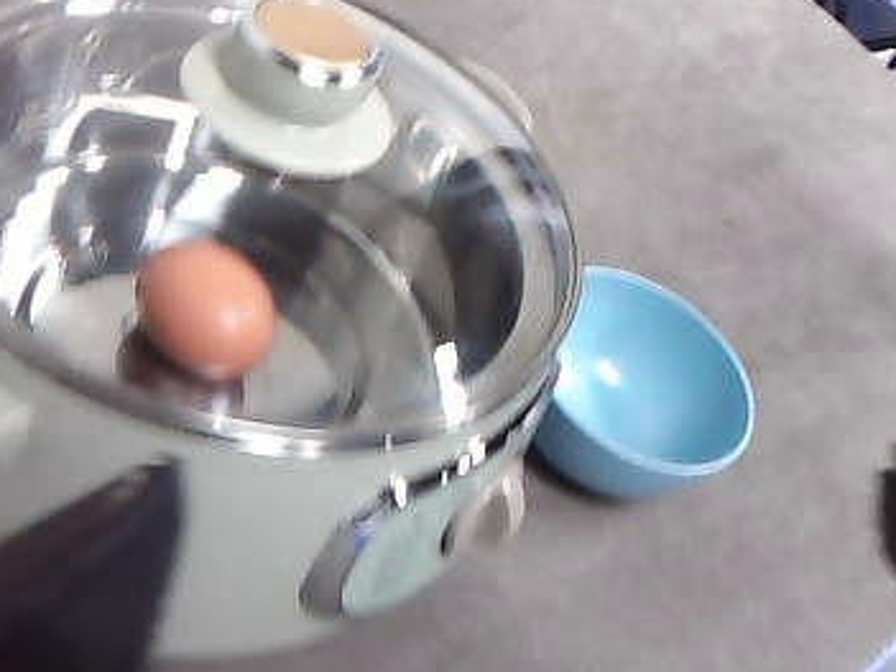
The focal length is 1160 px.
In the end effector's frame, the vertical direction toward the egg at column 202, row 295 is down.
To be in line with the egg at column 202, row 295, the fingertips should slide 118 mm to the left.
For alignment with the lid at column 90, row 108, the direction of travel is left.
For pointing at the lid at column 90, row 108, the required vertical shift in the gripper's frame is down.
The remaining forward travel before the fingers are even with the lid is 313 mm.
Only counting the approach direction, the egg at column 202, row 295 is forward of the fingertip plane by 263 mm.
